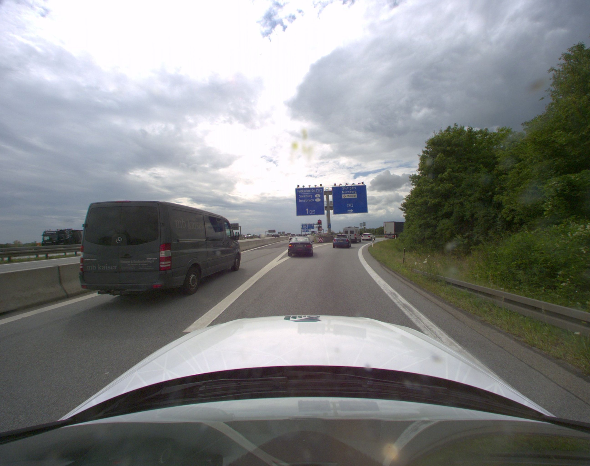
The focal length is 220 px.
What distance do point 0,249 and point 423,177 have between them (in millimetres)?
29967

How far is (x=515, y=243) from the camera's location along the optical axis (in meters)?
6.77

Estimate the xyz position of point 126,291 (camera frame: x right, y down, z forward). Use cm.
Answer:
(-290, 99, 371)

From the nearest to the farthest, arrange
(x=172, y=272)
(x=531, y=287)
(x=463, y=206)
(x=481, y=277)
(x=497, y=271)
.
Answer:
(x=172, y=272), (x=531, y=287), (x=497, y=271), (x=481, y=277), (x=463, y=206)

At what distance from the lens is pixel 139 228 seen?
4033 mm

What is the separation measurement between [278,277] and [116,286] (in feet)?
15.3

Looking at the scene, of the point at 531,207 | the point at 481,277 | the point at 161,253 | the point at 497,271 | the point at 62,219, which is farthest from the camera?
the point at 531,207

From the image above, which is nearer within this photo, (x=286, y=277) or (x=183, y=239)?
(x=183, y=239)

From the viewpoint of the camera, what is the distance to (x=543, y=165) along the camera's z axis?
306 inches

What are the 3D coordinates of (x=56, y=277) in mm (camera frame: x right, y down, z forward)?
(-3901, 726, 3551)

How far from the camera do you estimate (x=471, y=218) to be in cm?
1294

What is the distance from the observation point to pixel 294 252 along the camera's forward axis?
14136mm

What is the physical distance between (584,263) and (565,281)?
2.04ft

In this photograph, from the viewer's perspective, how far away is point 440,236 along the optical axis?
14.5 m

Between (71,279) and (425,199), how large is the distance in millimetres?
17370

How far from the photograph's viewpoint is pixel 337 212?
4461 centimetres

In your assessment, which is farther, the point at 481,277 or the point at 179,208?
the point at 481,277

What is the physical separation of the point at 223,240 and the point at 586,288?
10115 millimetres

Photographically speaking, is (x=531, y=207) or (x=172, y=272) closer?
(x=172, y=272)

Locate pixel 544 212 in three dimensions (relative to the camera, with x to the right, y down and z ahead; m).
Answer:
(8.09, -0.63, 7.29)

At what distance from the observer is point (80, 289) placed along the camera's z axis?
355cm

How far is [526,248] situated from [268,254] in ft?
44.4

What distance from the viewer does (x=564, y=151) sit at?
707 cm
